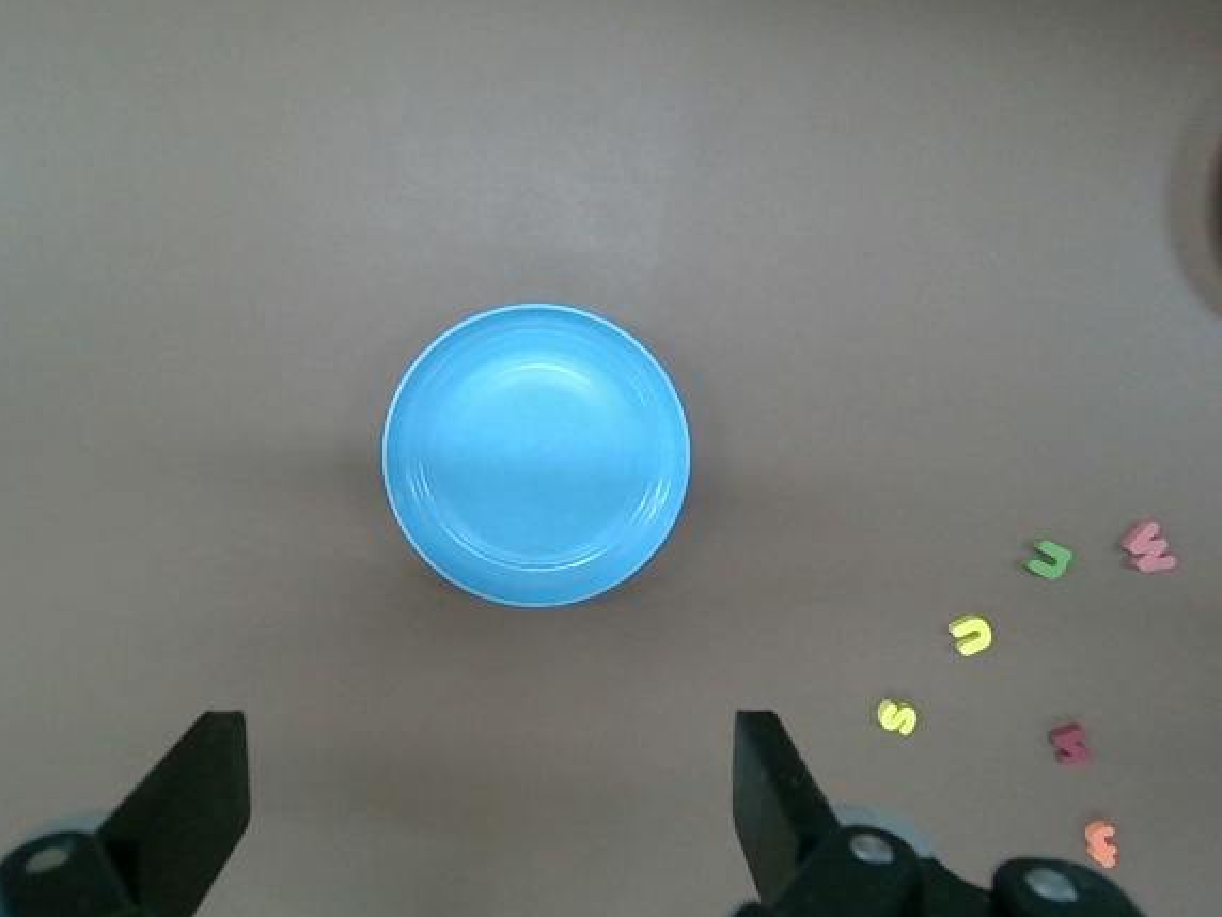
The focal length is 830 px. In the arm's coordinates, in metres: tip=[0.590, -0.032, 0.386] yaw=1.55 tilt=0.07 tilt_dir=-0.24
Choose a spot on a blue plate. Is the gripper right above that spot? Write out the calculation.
Blue plate: at (535, 443)
Spot straight below the gripper: (538, 421)
Error right in the image: about -0.002 m
Error up in the image: about -0.015 m
Image right, in the arm's axes = (cos(yaw), sin(yaw)) = (cos(1.55), sin(1.55)) = (0.021, 1.000)
Image up, in the arm's axes = (-sin(yaw), cos(yaw)) = (-1.000, 0.021)
Move = error right * image right + error up * image up = -0.002 * (0.021, 1.000) + (-0.015) * (-1.000, 0.021) = (0.015, -0.002) m
Target = tip + move = (0.590, -0.032) + (0.015, -0.002) = (0.605, -0.034) m
Length of the move = sqrt(0.015^2 + (-0.002)^2) = 0.015 m
Lined up (within 0.02 m)? 0.015 < 0.02, so yes
